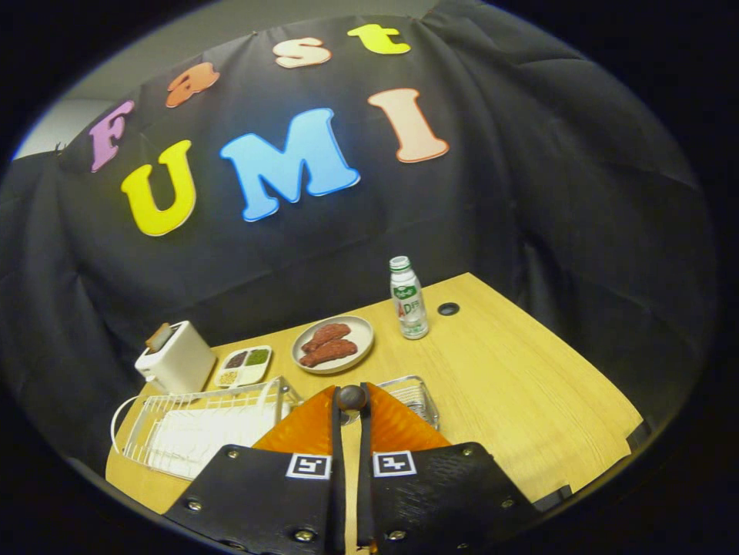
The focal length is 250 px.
Operator: Tell me how much more distant the point at column 479, row 159 is than the small white compartment tray located at column 243, row 366. I need it in centimetres. Answer in JSON.
Robot: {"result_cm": 12.4}
Operator: Tell me how far into the scene the round dish located at column 332, row 344 sits, measured from the camera. I need it in centimetres. Answer in JSON.
Robot: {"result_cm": 54.2}
Operator: Looking at this photo, what's the depth of the small white bottle located at column 408, row 298 (centimetres)? Answer in JSON.
Robot: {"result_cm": 47.2}
Operator: Estimate how far from the lens the white toaster located at column 176, row 358 is. I need it in centimetres. Answer in JSON.
Robot: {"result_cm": 44.1}
Operator: how much further is the point at column 286, row 341 than the point at column 182, row 362 from the cam
I need it in centimetres. Answer in JSON.
Robot: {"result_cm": 18.8}
Operator: Of the point at column 223, row 227 and the point at column 302, row 441, which is a longer way from the camera? Answer in JSON.
Robot: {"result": "point at column 223, row 227"}
Operator: Estimate the camera's range to the point at column 275, row 271. I need it in centimetres. Answer in JSON.
Robot: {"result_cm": 69.8}
